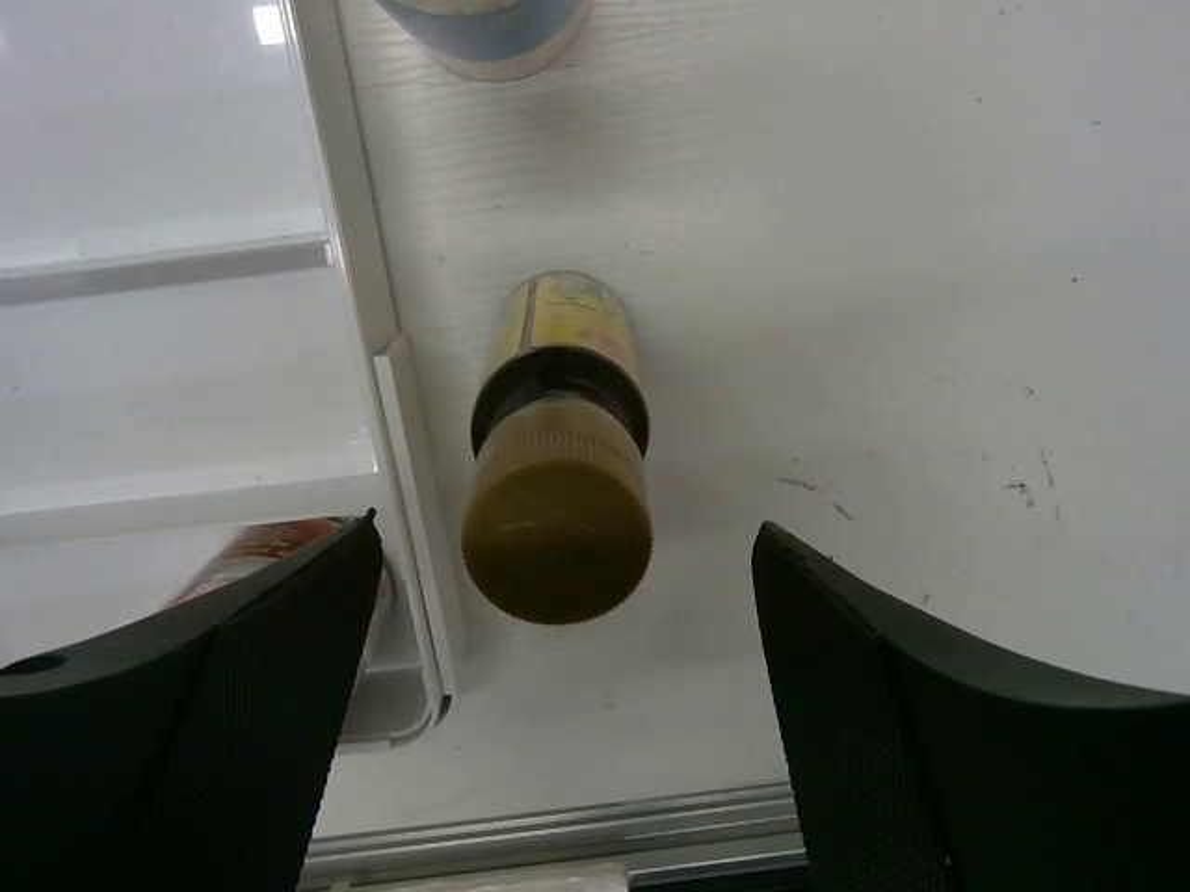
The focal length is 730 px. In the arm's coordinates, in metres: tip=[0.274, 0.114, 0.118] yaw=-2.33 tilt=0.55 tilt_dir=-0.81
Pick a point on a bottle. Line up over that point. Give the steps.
Bottle: at (555, 524)
Where the gripper would land: (568, 402)
Error right in the picture ≈ 0.000 m
Error up in the picture ≈ 0.022 m (as if seen from straight overhead; perspective puts the point's pixel below the landing spot)
Picture right, in the arm's axes = (cos(yaw), sin(yaw)) = (cos(-2.33), sin(-2.33)) = (-0.688, -0.725)
Picture up, in the arm's axes = (-sin(yaw), cos(yaw)) = (0.725, -0.688)
Move = error right * picture right + error up * picture up = 0.000 * (-0.688, -0.725) + 0.022 * (0.725, -0.688) = (0.016, -0.015) m
Target = tip + move = (0.274, 0.114) + (0.016, -0.015) = (0.290, 0.099) m
Distance to move = sqrt(0.016^2 + (-0.015)^2) = 0.022 m
Lined up already (within 0.02 m)? 0.022 >= 0.02, so no
